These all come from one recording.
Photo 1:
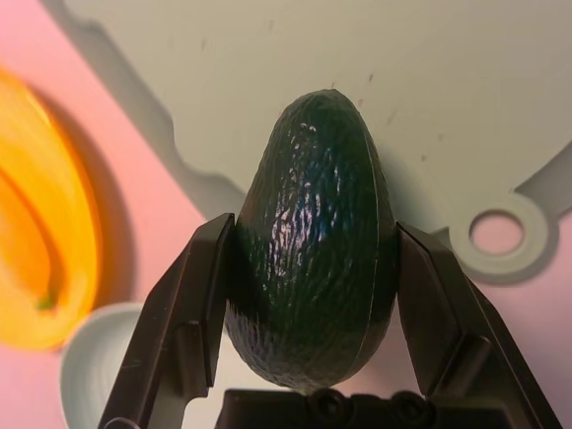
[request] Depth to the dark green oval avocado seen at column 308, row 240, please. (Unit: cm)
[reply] 9.9
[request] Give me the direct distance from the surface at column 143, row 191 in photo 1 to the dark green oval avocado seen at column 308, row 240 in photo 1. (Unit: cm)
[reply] 15.3
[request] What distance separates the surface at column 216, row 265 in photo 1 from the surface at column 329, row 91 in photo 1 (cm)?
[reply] 6.2
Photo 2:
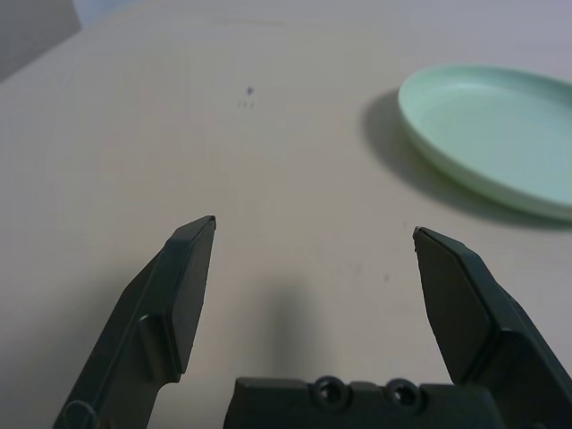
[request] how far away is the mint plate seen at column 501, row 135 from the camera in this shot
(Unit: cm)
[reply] 27.2
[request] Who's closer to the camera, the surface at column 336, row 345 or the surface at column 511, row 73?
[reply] surface at column 336, row 345
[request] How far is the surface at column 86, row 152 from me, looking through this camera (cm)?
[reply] 26.5
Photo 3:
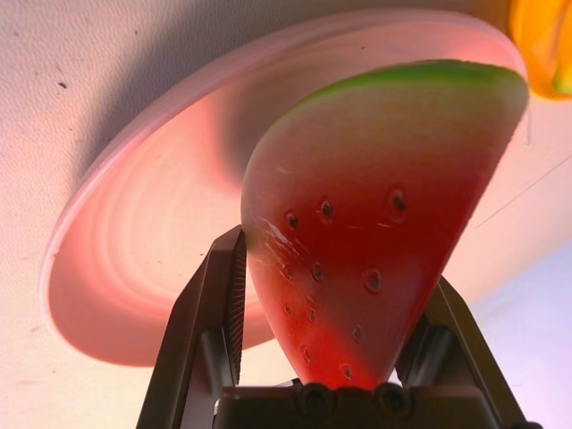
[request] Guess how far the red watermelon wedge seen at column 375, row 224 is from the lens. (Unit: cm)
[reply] 8.4
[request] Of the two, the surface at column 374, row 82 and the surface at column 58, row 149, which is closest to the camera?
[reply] surface at column 374, row 82
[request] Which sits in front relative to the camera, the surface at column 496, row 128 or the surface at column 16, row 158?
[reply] surface at column 496, row 128
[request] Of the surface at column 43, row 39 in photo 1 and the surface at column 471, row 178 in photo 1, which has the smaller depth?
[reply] surface at column 471, row 178 in photo 1
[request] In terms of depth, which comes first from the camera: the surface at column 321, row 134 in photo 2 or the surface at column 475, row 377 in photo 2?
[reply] surface at column 475, row 377 in photo 2
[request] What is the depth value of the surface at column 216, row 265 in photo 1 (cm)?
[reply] 9.8
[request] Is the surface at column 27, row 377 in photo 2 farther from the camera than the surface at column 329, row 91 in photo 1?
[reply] Yes
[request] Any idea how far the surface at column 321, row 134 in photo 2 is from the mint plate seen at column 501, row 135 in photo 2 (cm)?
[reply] 13.9
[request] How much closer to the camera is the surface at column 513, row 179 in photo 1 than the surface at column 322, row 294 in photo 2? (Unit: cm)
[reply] 2.9
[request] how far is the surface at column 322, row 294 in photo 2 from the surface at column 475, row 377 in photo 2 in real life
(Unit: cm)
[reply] 9.6
